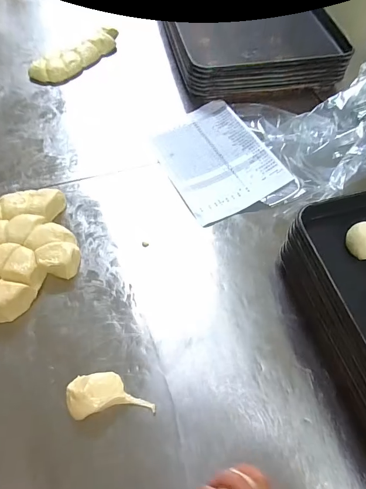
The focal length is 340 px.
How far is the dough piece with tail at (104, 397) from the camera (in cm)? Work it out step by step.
Edge pixels: (68, 412), (153, 403)
Physical span ≈ 12.0 cm
Apparent span = √((153 - 68)² + (412 - 403)²) = 85 px
Distance = focal length · physical span / apparent span = 340 · 12.0 / 85 = 48.0 cm
